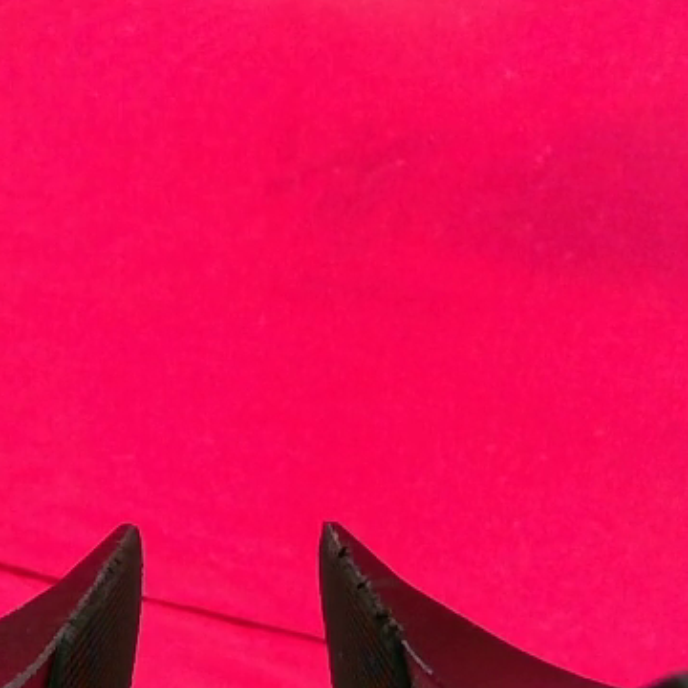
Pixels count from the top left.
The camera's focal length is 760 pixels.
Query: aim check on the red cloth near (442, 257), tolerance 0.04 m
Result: nope
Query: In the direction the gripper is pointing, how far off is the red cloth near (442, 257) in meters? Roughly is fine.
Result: It's 0.11 m.
